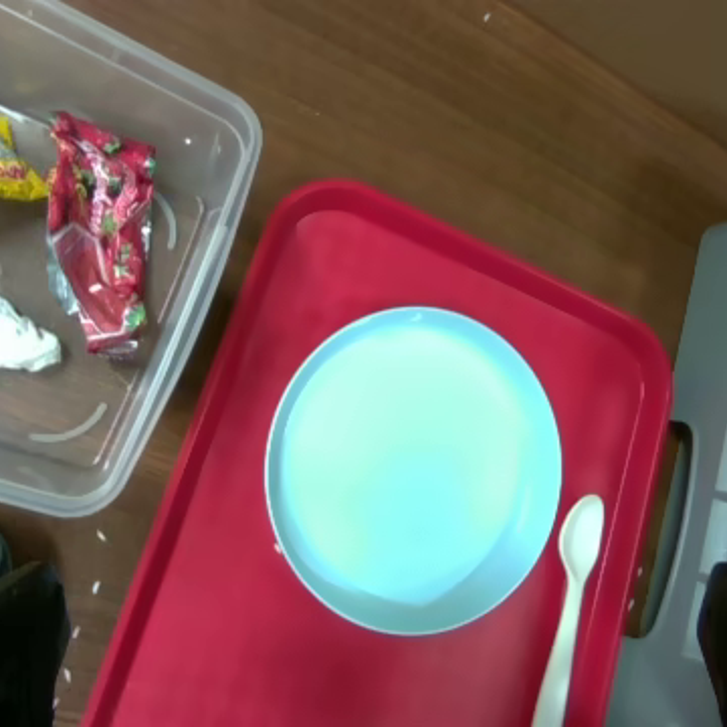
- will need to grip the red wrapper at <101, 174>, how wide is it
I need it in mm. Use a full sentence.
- A gripper closing on the red wrapper at <101, 174> needs an opening of about 46 mm.
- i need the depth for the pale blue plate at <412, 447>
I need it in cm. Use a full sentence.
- The distance from the camera to the pale blue plate at <412, 447> is 39.3 cm.
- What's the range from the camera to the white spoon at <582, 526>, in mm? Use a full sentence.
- The white spoon at <582, 526> sits 423 mm from the camera.
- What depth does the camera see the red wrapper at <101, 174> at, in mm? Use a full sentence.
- The camera sees the red wrapper at <101, 174> at a depth of 329 mm.
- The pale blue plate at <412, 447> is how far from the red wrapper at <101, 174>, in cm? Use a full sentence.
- The straight-line distance between the red wrapper at <101, 174> and the pale blue plate at <412, 447> is 22.5 cm.
